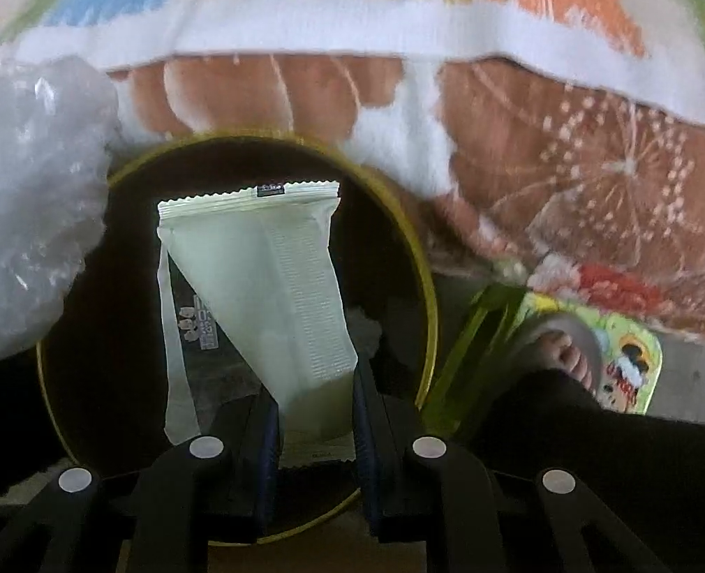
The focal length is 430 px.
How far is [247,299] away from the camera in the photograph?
0.361 ft

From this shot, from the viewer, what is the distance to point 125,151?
0.268 meters

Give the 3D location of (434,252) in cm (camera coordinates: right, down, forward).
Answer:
(6.3, -2.5, 32.3)

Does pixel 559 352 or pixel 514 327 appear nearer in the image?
pixel 559 352

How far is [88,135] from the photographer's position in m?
0.093

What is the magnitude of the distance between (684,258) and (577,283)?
0.309 feet

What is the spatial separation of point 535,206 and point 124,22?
296 millimetres

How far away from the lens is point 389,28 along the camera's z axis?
0.654ft

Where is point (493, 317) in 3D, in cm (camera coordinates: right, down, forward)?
(19.0, 4.2, 55.9)

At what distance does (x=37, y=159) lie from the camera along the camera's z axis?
0.276 ft

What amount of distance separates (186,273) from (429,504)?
83 millimetres

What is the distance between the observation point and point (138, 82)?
0.224m

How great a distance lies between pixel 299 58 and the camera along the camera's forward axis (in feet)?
0.679

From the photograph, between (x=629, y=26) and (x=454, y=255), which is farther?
(x=454, y=255)

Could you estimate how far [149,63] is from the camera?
0.215 meters

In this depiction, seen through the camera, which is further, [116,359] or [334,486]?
[116,359]

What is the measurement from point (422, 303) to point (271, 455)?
0.149m

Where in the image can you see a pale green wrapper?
(264, 297)
